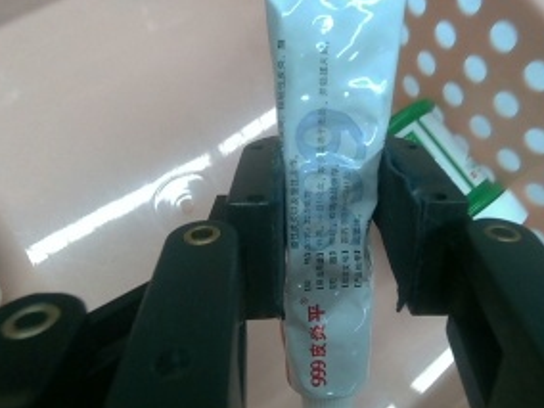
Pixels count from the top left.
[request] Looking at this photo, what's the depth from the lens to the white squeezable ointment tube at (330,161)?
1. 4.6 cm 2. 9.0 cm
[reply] 2.
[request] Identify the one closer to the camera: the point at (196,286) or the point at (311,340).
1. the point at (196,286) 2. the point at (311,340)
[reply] 1.
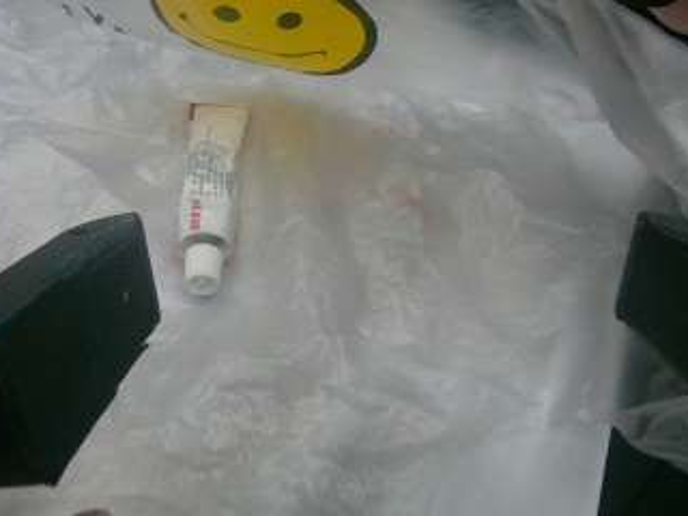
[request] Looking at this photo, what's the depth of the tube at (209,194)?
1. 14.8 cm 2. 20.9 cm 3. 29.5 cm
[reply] 2.
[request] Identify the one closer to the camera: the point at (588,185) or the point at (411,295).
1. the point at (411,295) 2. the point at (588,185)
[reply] 1.
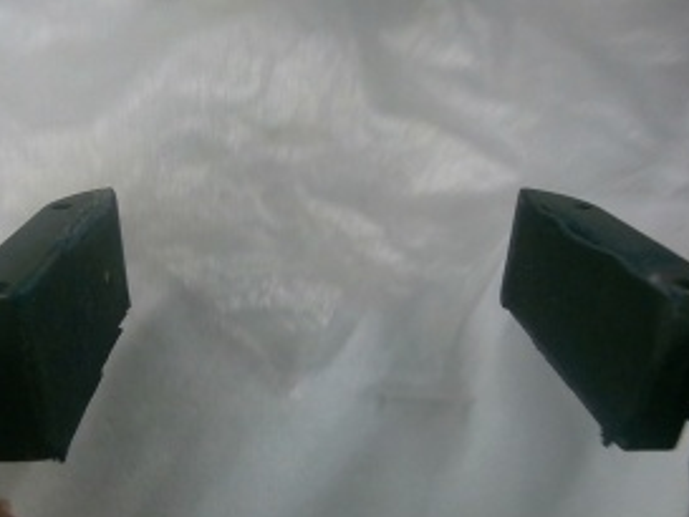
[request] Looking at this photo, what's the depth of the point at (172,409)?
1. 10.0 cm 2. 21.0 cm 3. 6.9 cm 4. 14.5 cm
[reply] 1.
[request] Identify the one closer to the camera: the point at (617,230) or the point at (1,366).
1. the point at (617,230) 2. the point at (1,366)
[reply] 2.
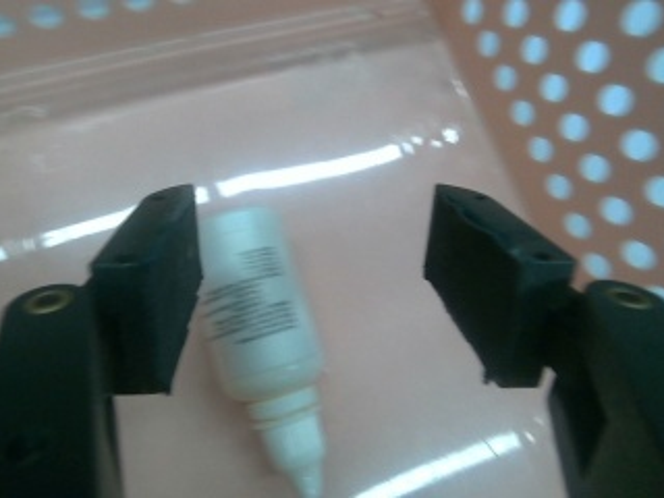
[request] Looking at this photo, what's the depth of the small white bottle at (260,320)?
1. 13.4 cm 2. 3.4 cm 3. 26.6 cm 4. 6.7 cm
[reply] 1.
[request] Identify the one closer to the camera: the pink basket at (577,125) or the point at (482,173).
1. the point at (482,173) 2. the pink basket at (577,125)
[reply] 2.
